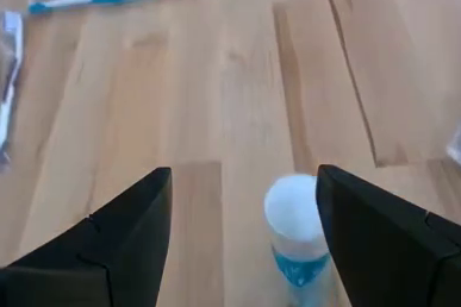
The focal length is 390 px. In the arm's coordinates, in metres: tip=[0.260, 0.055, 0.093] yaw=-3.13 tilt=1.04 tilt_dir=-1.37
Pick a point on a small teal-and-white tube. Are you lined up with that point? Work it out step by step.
Small teal-and-white tube: pixel (298, 233)
Going straight down, the gripper lands at: (274, 228)
Gap right in the picture ≈ 0.007 m
Gap up in the picture ≈ -0.003 m
Picture right, in the arm's axes = (cos(yaw), sin(yaw)) = (cos(-3.13), sin(-3.13)) = (-1.000, -0.012)
Picture up, in the arm's axes = (-sin(yaw), cos(yaw)) = (0.012, -1.000)
Move = gap right × picture right + gap up × picture up = 0.007 × (-1.000, -0.012) + (-0.003) × (0.012, -1.000) = (-0.007, 0.003) m
Target = tip + move = (0.260, 0.055) + (-0.007, 0.003) = (0.253, 0.058) m
Length of the move = √((-0.007)² + 0.003²) = 0.008 m
Lined up (within 0.02 m)? 0.008 < 0.02, so yes
